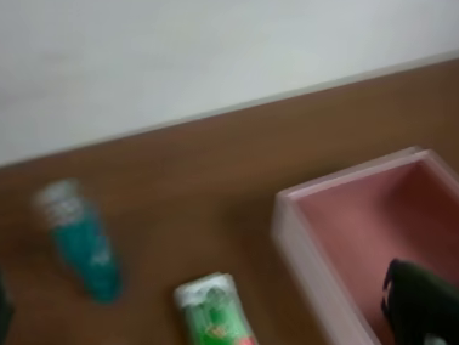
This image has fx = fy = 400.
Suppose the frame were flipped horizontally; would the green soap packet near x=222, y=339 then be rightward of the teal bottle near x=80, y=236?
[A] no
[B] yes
[A]
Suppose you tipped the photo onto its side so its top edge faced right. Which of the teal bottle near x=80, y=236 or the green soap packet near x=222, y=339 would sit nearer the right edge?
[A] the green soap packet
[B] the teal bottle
[B]
